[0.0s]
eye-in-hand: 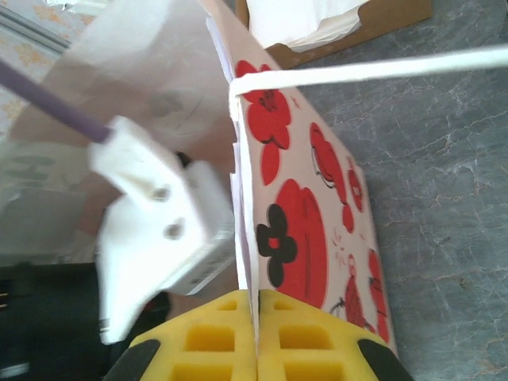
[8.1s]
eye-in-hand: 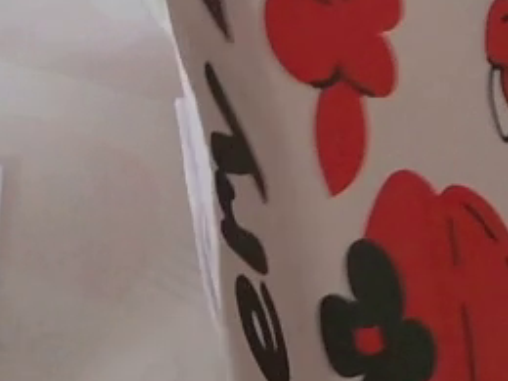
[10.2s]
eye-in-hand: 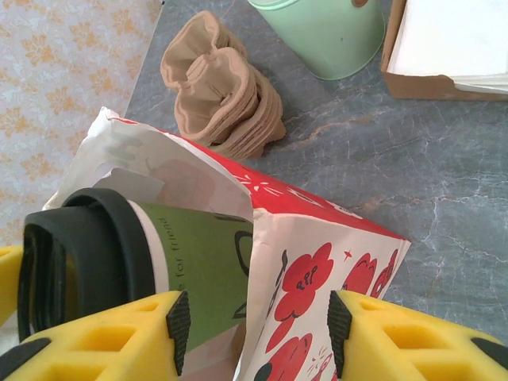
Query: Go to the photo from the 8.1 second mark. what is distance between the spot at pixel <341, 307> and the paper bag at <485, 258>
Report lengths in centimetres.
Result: roughly 4.1 centimetres
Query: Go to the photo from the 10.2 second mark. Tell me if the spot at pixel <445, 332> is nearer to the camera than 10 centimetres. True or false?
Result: true
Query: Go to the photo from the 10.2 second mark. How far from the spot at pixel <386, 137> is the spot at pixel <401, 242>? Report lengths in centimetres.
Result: I get 12.4 centimetres.
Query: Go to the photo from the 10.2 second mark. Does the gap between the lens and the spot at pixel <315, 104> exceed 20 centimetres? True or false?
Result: true
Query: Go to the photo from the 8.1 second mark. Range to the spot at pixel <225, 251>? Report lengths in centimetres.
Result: The spot at pixel <225, 251> sits about 7.7 centimetres away.
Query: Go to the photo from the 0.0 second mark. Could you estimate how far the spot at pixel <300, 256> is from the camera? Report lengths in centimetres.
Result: Close to 12.3 centimetres.
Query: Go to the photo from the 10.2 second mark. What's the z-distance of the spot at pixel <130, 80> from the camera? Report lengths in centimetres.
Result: I'd say 72.7 centimetres.
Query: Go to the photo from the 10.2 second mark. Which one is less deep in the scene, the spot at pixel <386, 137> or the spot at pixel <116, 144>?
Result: The spot at pixel <116, 144> is the nearer one.
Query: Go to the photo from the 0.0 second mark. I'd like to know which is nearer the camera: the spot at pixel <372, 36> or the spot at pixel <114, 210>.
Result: It looks like the spot at pixel <114, 210> is nearer.
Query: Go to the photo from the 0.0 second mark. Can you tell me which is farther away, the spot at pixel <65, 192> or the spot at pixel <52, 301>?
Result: The spot at pixel <65, 192> is deeper.
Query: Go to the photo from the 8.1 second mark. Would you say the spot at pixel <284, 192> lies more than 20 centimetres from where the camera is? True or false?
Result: false
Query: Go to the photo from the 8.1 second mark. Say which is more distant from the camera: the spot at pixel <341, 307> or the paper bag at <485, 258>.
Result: That would be the paper bag at <485, 258>.
